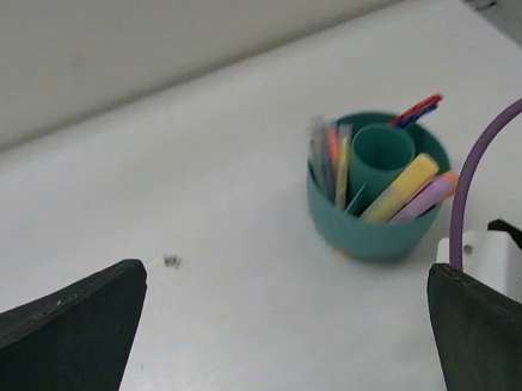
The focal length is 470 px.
How far away does the round teal cup located at x=362, y=240 sit from the point where this was shot?
a: 48 centimetres b: 102 centimetres c: 220 centimetres
a
How far is the yellow highlighter located at x=423, y=167 in front of your fingers, counting only the direction they point?
a: 23 centimetres b: 43 centimetres
a
Left or right of the gripper: the yellow highlighter located at x=423, y=167?
a: right b: left
a
Must the jaws be moved left so they line up with the round teal cup located at x=362, y=240?
a: No b: Yes
a
